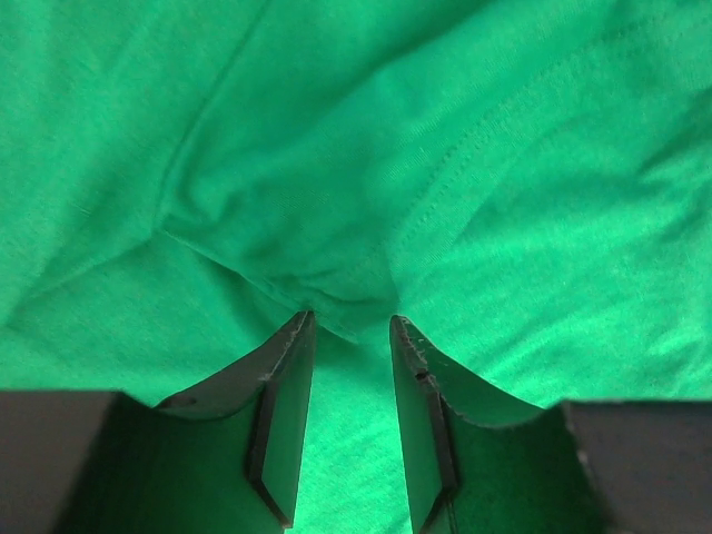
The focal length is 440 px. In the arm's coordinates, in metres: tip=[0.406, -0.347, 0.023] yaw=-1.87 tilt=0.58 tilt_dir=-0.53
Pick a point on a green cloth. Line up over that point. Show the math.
Green cloth: at (485, 171)
Going straight down, the gripper lands at: (349, 320)
Gap right in the picture ≈ 0.044 m
Gap up in the picture ≈ 0.052 m
Picture right, in the arm's axes = (cos(yaw), sin(yaw)) = (cos(-1.87), sin(-1.87)) = (-0.295, -0.956)
Picture up, in the arm's axes = (-sin(yaw), cos(yaw)) = (0.956, -0.295)
Move = gap right × picture right + gap up × picture up = 0.044 × (-0.295, -0.956) + 0.052 × (0.956, -0.295) = (0.037, -0.057) m
New position = tip + move = (0.406, -0.347) + (0.037, -0.057) = (0.443, -0.404) m
Length of the move = √(0.037² + (-0.057)²) = 0.068 m
Lined up before the move (within 0.02 m)? 0.068 ≥ 0.02, so no
